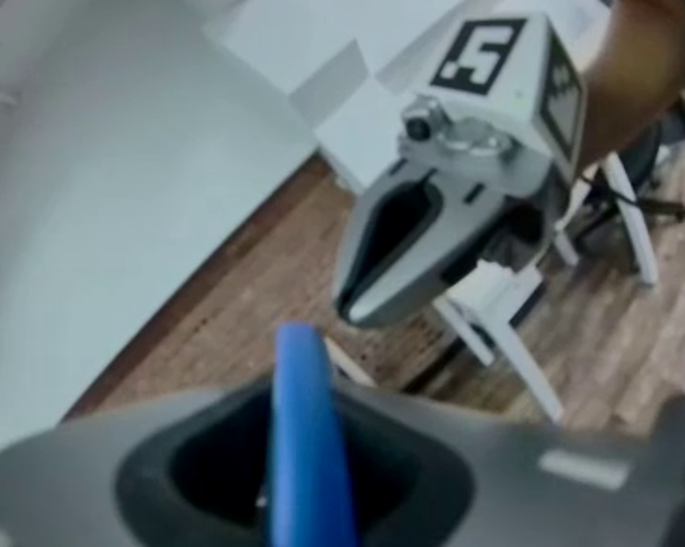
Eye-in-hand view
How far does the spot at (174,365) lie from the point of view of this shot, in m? 1.366 m
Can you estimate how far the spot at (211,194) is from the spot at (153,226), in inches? 12.7 in
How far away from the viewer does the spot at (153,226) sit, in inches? 43.3 in
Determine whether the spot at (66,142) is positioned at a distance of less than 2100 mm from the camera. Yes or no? yes
